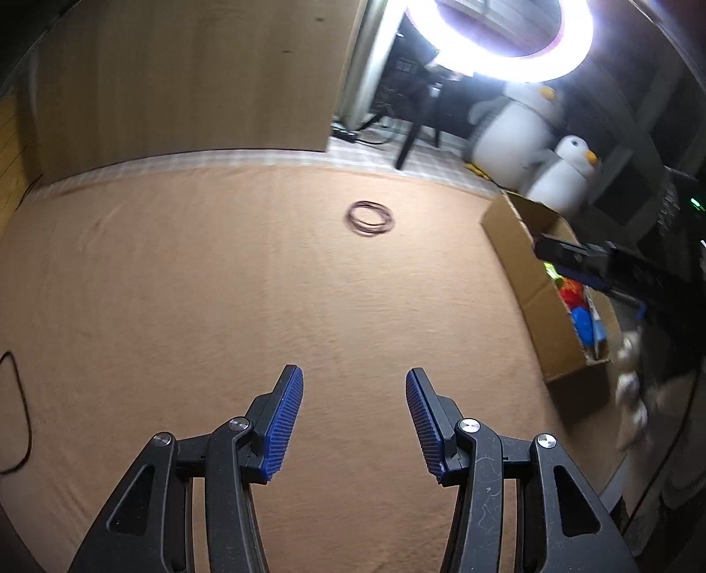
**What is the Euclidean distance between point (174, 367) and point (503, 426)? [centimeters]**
28.7

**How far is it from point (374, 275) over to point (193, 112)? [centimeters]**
33.5

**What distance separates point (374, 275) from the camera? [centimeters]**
25.8

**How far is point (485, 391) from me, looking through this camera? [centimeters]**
22.3

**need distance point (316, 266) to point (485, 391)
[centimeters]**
19.7

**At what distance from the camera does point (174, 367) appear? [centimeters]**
16.8

